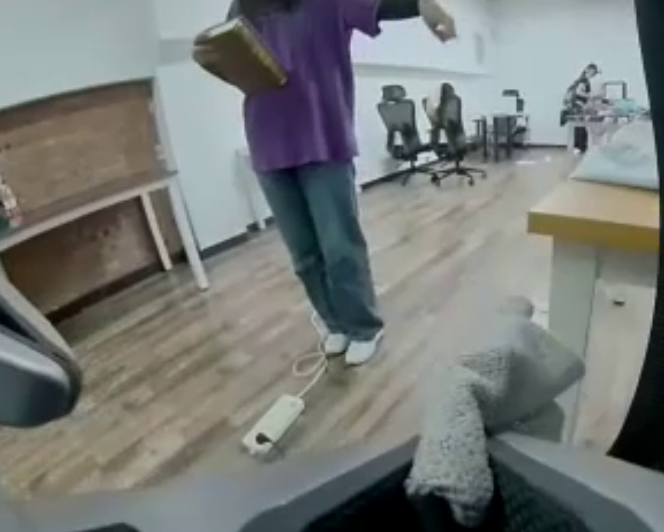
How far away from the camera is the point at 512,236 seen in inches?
81.43

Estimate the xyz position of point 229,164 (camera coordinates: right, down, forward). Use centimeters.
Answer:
(-87.0, -82.0, 294.7)

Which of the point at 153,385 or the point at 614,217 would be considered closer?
the point at 614,217

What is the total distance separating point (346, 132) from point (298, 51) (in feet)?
0.914

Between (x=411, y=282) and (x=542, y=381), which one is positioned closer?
(x=542, y=381)

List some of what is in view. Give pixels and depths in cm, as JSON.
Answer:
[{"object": "cloth", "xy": [469, 424], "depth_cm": 8.5}]

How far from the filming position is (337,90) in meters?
1.011

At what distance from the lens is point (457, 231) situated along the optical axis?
7.669ft

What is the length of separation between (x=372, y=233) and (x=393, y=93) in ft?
6.785

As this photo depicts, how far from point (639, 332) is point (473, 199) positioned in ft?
7.439

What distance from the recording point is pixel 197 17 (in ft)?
7.744

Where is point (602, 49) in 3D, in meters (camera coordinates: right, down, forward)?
(3.704, -3.333, 3.514)

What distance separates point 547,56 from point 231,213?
5.034 m

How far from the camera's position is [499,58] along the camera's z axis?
4673 millimetres

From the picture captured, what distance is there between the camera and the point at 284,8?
0.915 meters

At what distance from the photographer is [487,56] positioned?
4.768 metres

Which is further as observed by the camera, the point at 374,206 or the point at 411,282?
the point at 374,206

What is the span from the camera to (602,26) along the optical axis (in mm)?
3382
